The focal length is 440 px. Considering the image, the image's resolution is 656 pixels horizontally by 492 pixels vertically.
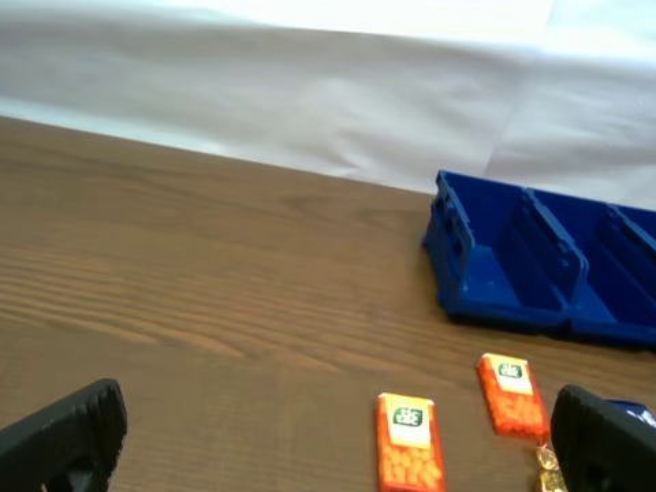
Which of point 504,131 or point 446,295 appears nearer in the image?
point 446,295

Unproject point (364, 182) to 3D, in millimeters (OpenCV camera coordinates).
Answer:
(51, -88, 619)

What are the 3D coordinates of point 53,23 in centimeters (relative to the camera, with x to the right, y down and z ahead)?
(-32.4, -26.3, 52.1)

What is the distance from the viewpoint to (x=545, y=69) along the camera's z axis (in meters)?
0.509

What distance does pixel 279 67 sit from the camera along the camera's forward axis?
52.7cm

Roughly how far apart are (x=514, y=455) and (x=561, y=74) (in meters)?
0.430

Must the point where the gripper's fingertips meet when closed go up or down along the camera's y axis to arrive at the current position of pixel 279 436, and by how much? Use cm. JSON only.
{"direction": "down", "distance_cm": 8.3}

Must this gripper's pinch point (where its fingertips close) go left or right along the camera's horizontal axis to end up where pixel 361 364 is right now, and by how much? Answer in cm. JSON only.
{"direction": "right", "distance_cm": 2.5}

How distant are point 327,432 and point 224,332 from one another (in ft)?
0.364

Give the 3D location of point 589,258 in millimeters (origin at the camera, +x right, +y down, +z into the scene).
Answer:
(287, 14, 483)

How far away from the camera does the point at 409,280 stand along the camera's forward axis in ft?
1.461

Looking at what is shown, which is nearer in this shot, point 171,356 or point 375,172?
point 171,356

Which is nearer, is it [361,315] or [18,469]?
[18,469]

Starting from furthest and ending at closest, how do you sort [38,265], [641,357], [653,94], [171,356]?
[653,94] > [641,357] > [38,265] > [171,356]

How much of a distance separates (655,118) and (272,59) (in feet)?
1.540

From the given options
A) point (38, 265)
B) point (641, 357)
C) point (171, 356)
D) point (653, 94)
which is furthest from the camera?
point (653, 94)

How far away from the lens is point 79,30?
522 mm

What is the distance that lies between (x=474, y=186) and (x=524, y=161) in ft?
0.506

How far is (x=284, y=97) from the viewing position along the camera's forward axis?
1.792 ft

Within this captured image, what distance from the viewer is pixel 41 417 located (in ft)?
0.255

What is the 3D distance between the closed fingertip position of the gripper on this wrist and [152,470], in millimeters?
198

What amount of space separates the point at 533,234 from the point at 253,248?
274mm

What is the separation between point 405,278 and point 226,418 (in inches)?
9.18

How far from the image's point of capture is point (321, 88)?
53.6 centimetres

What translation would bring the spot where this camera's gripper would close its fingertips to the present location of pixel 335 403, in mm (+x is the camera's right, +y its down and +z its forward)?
(5, 72, 207)

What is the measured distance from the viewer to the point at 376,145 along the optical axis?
57.3 cm

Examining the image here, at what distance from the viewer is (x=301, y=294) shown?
1.299 feet
